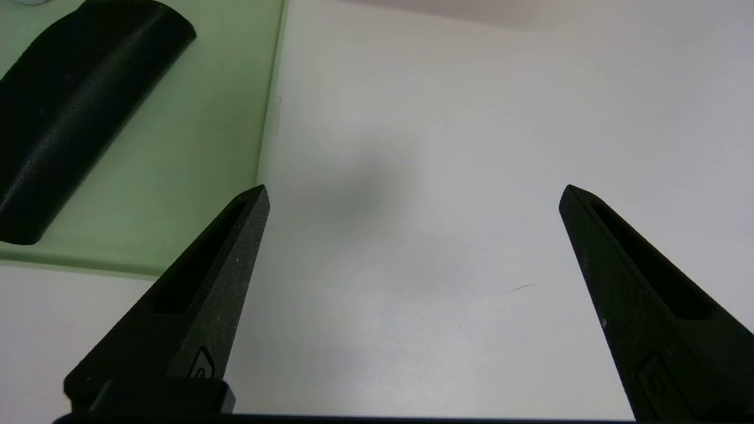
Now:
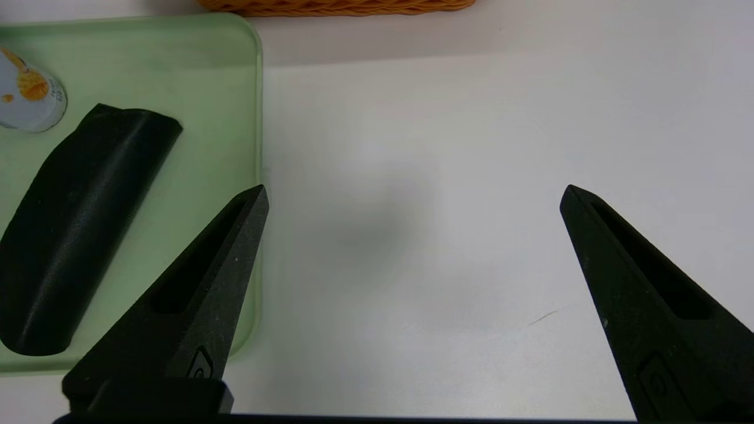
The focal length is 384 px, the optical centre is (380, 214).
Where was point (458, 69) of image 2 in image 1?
[485, 38]
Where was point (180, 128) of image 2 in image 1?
[194, 35]
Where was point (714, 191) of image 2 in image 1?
[689, 202]
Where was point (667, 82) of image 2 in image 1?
[670, 95]
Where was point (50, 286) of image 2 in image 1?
[32, 170]
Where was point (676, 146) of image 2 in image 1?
[666, 155]
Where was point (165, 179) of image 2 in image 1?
[169, 86]
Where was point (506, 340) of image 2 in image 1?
[482, 304]
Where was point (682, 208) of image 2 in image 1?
[659, 212]
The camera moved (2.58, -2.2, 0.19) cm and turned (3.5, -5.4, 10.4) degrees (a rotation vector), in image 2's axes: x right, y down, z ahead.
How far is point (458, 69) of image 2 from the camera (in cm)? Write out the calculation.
Match in image 1: (485, 38)
Lens distortion: small
Without the rotation = (485, 38) rotated by (-3.5, 5.4, -10.4) degrees = (490, 42)
Disparity in x = 490 − 458 = 32 px
Pixels from centre = 490 − 380 = 110 px
Depth = (focal length × move right − pixels from centre × move ahead) ÷ disparity = (384 × 2.58 − 110 × 0.19) ÷ 32 = (990.72 − 20.9) ÷ 32 = 969.82 ÷ 32 = 30.3 cm
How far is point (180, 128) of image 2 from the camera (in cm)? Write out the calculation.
Match in image 1: (194, 35)
Lens distortion: small
Without the rotation = (194, 35) rotated by (-3.5, 5.4, -10.4) degrees = (215, 100)
Disparity in x = 215 − 180 = 35 px
Pixels from centre = 215 − 380 = -165 px
Depth = (focal length × move right − pixels from centre × move ahead) ÷ disparity = (384 × 2.58 − (-165) × 0.19) ÷ 35 = (990.72 − (-31.35)) ÷ 35 = 1022.07 ÷ 35 = 29.2 cm
